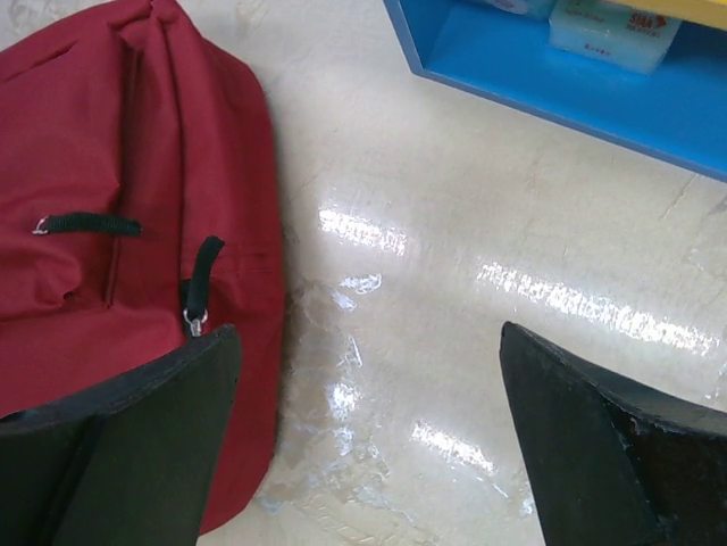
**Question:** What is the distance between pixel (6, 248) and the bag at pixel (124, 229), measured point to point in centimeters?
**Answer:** 6.0

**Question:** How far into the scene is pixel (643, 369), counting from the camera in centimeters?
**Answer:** 27.9

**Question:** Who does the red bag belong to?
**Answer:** The photo doesn't show who owns it, so I can't tell.

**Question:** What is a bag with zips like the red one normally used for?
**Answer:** It is normally used for carrying and storing belongings.

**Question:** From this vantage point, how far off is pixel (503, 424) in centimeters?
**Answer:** 30.1

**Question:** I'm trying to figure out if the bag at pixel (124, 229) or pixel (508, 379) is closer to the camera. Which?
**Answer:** pixel (508, 379)

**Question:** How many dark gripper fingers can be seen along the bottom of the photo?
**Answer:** Two fingers

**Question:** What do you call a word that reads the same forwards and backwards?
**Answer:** A word that reads the same in both directions is called a palindrome.

